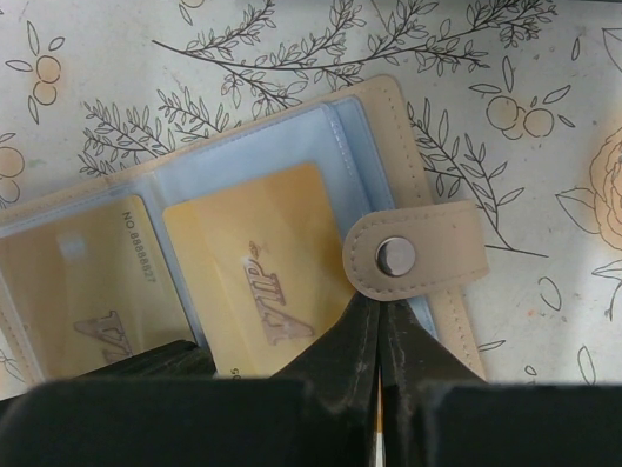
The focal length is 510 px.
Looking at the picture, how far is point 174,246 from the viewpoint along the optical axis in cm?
16.9

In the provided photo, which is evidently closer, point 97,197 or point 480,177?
point 480,177

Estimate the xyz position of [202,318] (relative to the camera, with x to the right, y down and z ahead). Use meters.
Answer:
(-0.034, 0.027, 0.169)

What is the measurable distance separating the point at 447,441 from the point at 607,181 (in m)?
0.13

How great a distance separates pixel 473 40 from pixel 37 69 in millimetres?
145

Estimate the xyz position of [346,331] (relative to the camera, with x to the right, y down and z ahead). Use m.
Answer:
(0.007, 0.020, 0.104)

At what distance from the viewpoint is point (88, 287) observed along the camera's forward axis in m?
0.18

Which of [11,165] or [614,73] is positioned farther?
[11,165]

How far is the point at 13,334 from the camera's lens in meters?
0.19

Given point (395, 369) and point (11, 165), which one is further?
point (11, 165)

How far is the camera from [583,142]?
0.13 metres

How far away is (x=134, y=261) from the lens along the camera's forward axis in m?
0.18

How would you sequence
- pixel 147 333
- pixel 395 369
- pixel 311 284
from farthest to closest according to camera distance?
pixel 147 333 > pixel 311 284 > pixel 395 369

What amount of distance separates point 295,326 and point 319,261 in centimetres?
2.2

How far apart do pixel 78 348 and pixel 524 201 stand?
154 millimetres

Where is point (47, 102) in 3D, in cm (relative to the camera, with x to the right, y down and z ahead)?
(-8.8, -4.4, 18.6)

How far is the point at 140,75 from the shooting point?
0.568 feet

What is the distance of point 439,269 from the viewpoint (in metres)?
0.12

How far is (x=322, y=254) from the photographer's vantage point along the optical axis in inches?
6.04

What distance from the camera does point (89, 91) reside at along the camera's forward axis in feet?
0.59

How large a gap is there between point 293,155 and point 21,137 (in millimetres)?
103

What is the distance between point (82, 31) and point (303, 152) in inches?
3.45

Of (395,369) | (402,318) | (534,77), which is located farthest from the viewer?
(534,77)
